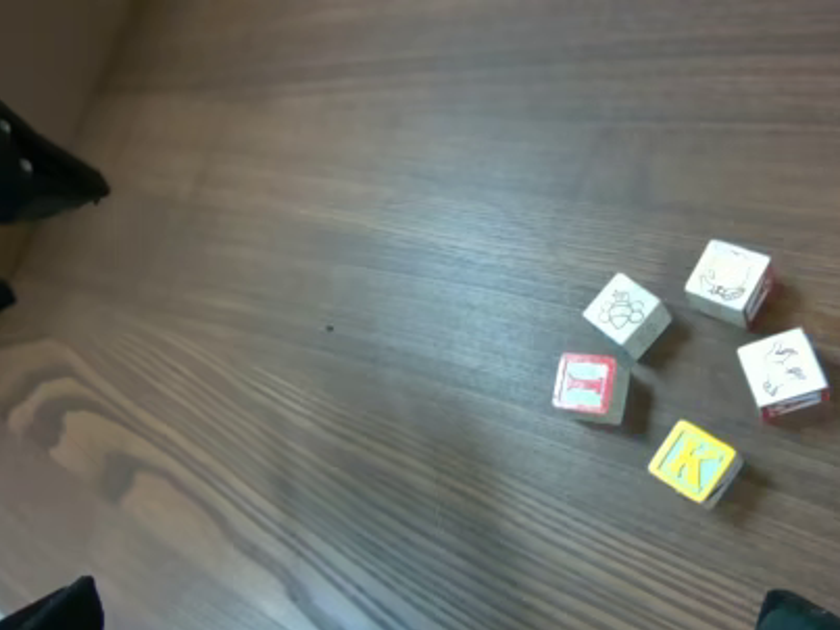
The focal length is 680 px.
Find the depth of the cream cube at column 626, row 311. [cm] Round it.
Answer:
The camera is 35 centimeters from the cream cube at column 626, row 311.
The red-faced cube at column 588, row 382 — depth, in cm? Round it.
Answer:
Roughly 35 centimeters from the viewpoint.
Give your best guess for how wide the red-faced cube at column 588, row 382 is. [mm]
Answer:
That'd be about 35 millimeters.
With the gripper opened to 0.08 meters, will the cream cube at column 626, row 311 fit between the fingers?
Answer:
Yes
